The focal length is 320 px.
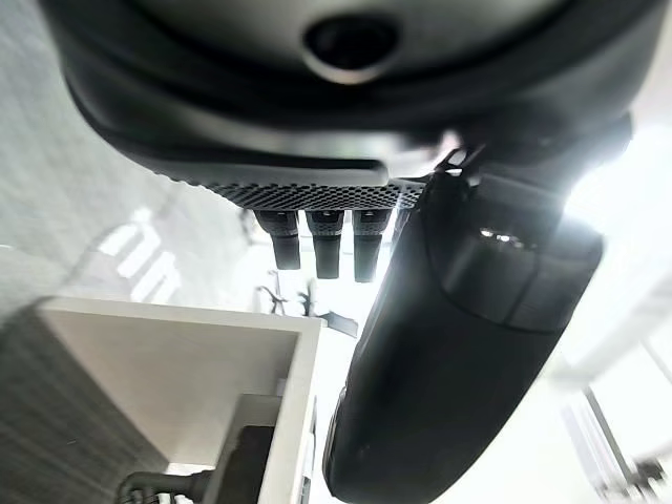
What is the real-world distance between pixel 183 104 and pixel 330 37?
0.031 metres

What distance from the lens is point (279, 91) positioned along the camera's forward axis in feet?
0.202

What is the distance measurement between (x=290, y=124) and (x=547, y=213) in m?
0.062

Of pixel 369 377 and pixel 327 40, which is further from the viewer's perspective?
pixel 369 377

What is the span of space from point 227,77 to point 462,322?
0.289 feet

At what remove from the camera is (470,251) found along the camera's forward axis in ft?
0.225

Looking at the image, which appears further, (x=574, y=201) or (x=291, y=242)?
(x=291, y=242)

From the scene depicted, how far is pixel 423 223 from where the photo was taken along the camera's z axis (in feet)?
0.248

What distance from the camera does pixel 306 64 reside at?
58mm

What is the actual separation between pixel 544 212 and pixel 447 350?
5.2 centimetres

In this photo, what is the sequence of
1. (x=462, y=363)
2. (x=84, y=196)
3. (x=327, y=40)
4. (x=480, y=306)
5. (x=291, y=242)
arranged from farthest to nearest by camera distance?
(x=84, y=196)
(x=291, y=242)
(x=462, y=363)
(x=480, y=306)
(x=327, y=40)

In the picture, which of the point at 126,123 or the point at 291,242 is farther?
the point at 291,242

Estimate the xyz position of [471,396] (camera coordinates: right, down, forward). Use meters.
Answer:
(0.042, 0.046, 0.111)

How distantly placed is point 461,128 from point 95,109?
2.94 inches

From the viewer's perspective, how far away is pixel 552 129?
6.4cm

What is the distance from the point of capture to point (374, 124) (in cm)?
6.6

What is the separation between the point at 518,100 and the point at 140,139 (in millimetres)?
77

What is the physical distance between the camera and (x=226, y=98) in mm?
61

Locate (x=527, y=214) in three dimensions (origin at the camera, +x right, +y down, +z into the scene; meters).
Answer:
(0.040, -0.011, 0.072)

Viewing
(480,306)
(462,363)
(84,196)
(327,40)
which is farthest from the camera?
(84,196)

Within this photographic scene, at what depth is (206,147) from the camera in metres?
0.069

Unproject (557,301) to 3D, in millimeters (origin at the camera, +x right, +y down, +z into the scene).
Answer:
(55, 10, 86)

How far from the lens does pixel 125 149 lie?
0.074 meters
